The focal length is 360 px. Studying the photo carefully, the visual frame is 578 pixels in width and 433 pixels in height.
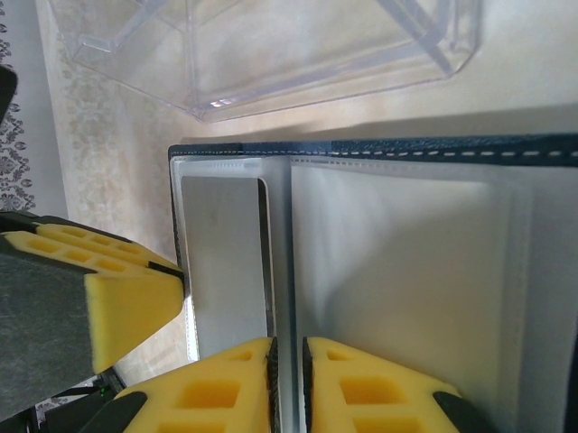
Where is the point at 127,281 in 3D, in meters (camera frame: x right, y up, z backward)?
(-0.056, -0.021, -0.122)

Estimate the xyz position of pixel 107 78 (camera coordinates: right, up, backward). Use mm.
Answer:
(-130, 101, -252)

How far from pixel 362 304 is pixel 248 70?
7.9 centimetres

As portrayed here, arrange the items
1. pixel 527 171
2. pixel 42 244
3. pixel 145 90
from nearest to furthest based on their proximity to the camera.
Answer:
1. pixel 527 171
2. pixel 42 244
3. pixel 145 90

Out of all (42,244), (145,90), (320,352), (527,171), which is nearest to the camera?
(527,171)

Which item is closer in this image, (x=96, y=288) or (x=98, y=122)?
(x=96, y=288)

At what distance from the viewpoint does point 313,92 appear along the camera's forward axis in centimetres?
9.2

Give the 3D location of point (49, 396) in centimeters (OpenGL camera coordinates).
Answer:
(-7.8, -5.7, -11.5)

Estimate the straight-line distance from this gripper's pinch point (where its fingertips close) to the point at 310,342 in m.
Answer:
0.011

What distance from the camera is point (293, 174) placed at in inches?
3.94

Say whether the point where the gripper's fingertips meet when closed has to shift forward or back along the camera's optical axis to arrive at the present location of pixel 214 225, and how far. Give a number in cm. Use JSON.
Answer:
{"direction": "forward", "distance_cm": 4.0}

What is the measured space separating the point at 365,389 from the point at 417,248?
0.031 meters

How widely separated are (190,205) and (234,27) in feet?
0.227

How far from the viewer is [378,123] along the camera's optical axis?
78 millimetres

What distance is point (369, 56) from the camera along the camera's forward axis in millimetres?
77

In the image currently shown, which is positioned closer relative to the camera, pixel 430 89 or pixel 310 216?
pixel 430 89

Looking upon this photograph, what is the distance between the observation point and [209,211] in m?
0.135

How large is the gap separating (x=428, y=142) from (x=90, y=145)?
0.337 metres

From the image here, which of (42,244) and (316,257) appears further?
(42,244)

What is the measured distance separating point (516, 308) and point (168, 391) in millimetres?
64

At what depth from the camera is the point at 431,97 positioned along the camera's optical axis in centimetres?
6.8

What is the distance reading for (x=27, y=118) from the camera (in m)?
0.564

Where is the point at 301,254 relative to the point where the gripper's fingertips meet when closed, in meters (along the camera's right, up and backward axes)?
(0.003, 0.025, -0.009)

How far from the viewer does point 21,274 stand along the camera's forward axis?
10.7 centimetres

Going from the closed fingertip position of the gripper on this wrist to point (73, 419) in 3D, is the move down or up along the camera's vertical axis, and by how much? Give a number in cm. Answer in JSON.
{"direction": "down", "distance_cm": 15.3}

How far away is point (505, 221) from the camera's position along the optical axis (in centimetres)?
6.0

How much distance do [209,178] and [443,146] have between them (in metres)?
0.087
